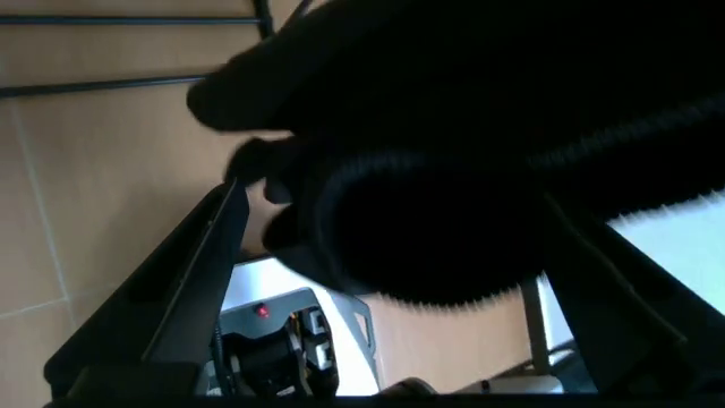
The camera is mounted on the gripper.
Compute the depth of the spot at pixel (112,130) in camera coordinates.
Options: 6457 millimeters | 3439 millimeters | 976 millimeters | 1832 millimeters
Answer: 976 millimeters
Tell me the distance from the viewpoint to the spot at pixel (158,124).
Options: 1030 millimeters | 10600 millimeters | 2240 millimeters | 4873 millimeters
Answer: 1030 millimeters
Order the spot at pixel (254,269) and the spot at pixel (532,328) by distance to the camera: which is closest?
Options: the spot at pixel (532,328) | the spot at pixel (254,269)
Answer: the spot at pixel (254,269)
